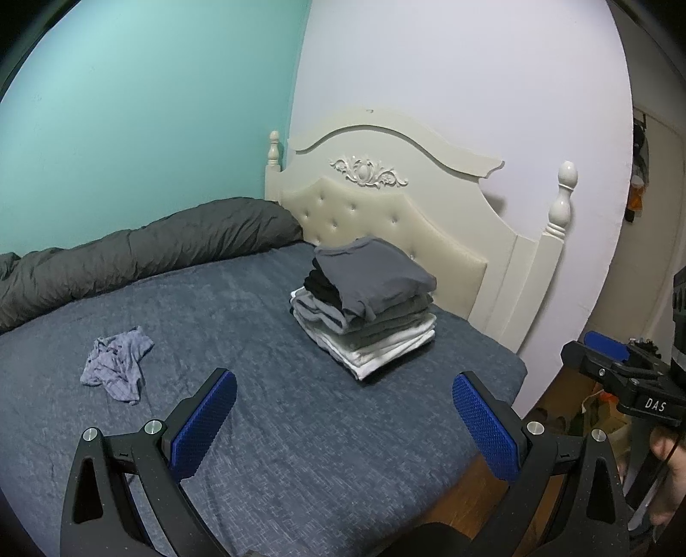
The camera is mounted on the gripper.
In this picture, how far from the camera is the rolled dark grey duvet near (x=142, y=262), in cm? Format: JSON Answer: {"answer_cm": 80.1}
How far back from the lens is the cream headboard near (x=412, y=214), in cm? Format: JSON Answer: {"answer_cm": 80.4}
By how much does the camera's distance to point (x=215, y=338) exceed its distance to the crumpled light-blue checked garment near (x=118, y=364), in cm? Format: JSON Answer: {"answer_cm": 20.0}
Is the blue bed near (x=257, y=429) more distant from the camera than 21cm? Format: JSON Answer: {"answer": true}
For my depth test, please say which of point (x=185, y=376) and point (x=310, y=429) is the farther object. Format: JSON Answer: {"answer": "point (x=185, y=376)"}
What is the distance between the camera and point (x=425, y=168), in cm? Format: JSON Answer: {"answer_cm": 72.7}
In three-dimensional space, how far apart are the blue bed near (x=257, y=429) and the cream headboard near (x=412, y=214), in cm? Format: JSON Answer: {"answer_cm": 72.7}
